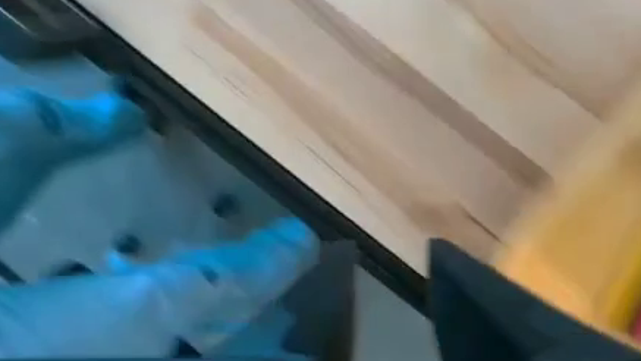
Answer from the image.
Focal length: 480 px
how far away is the spot at pixel (289, 168) from the camera in this shot
(in m) Round it. Format: JSON
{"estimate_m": 0.29}
Please tell me whether the yellow bin at (609, 229) or the spot at pixel (547, 304) is farther from the camera. Format: JSON
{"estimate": "yellow bin at (609, 229)"}
Could you estimate how far the spot at pixel (478, 298) is from the camera, in m? Round it. Format: JSON
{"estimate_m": 0.07}
Tell me the distance from the viewpoint to the spot at pixel (448, 329). (in m) Round it. Format: JSON
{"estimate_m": 0.09}
